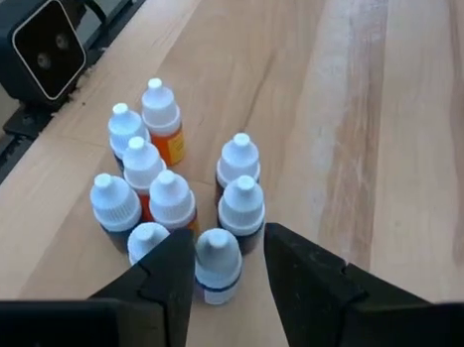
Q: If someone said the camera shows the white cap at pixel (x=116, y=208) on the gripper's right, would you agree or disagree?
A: disagree
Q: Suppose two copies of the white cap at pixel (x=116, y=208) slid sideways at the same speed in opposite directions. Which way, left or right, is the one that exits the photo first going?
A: left
